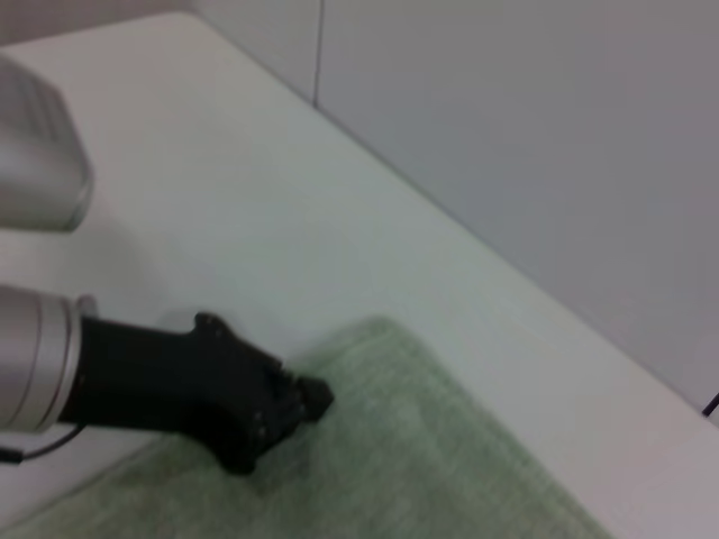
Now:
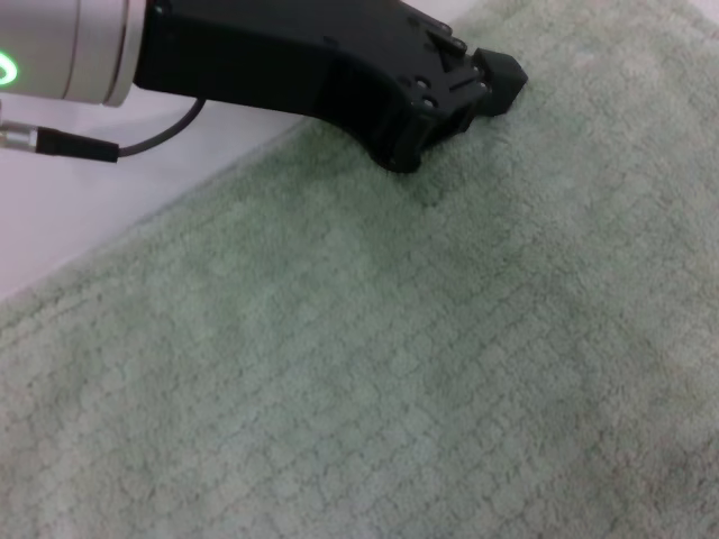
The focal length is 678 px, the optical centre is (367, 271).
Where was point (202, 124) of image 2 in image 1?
[79, 435]
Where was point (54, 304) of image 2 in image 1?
out of view
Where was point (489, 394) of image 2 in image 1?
out of view
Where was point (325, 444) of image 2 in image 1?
out of view
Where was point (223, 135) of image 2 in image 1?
[95, 446]
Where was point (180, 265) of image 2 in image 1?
out of view
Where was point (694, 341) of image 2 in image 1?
out of view
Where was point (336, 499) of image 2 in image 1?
out of view
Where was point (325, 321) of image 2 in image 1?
out of view
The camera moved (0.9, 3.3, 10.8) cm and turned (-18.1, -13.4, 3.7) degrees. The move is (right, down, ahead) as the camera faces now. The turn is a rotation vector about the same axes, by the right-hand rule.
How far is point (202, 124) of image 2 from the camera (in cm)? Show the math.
Match in image 1: (79, 435)
Lens distortion: small
With the camera's turn undone = (79, 435) rotated by (18.1, 13.4, -3.7) degrees = (262, 225)
Shift in y = 225 - 124 = 101 px
Pixels from centre = 225 - 271 = -46 px
Depth = (focal length × move down - pixels from centre × move ahead) / shift = (678 × 3.3 - (-46) × 10.8) / 101 = (2237.4 - (-496.8)) / 101 = 2734.2 / 101 = 27.1 cm
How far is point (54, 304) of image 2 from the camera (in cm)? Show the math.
Match in image 1: out of view, so can't triangulate
Depth by eye ≈ 24.2 cm
